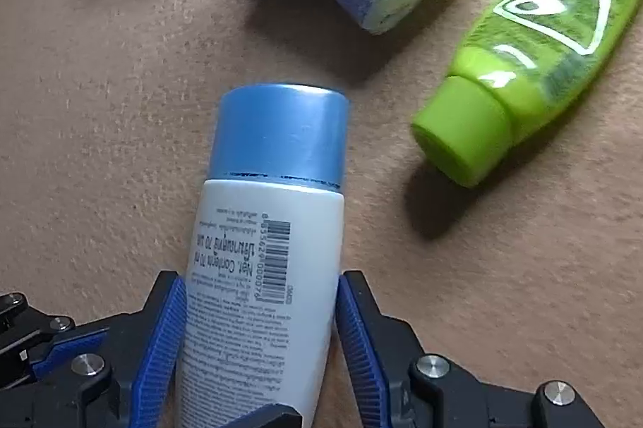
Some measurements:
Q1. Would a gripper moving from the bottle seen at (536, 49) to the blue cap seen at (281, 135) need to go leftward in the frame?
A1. yes

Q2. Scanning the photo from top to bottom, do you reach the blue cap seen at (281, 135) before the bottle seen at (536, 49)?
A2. no

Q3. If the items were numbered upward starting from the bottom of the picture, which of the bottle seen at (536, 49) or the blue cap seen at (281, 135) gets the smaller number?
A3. the blue cap

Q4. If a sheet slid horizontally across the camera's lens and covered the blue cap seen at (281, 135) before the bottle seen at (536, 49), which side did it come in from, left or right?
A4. left

